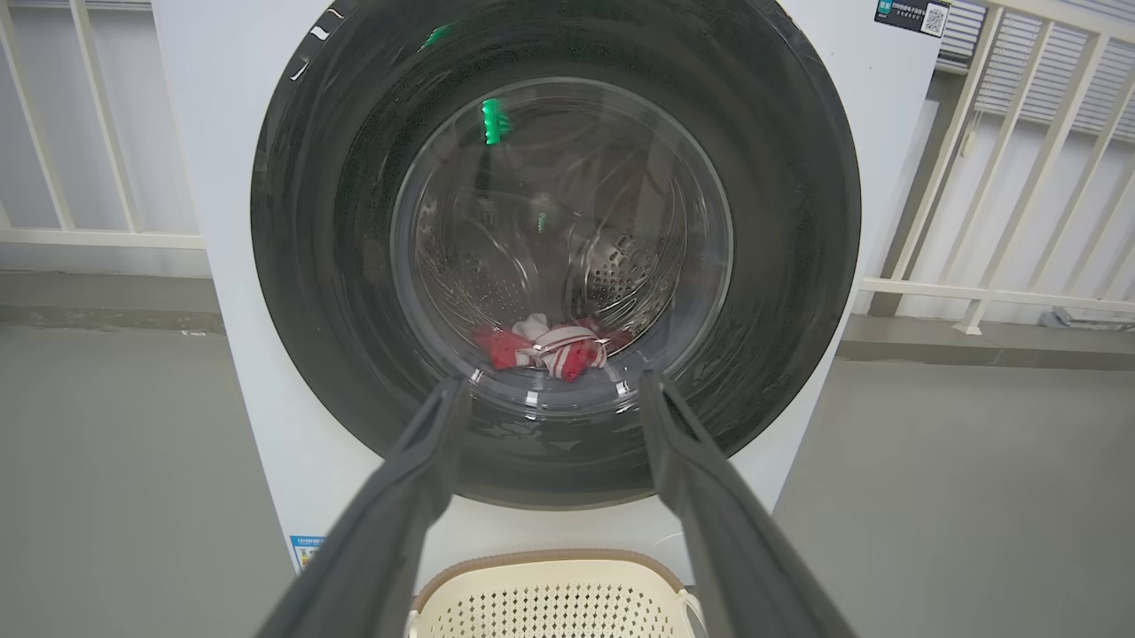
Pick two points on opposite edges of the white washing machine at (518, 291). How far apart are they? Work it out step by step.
Actual size ~ 49.7 cm
Edges: (217, 291), (852, 291)
Apparent size = 852 - 217 = 635 px
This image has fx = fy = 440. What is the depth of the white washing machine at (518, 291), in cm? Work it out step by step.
Distance from the camera = focal length * actual size / apparent size = 440 * 49.7 / 635 = 34.4 cm
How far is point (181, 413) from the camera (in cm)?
74.9
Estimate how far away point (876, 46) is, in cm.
31.7
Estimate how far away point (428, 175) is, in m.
0.33
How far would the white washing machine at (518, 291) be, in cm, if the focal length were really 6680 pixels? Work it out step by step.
Distance from the camera = focal length * actual size / apparent size = 6680 * 49.7 / 635 = 522.8 cm
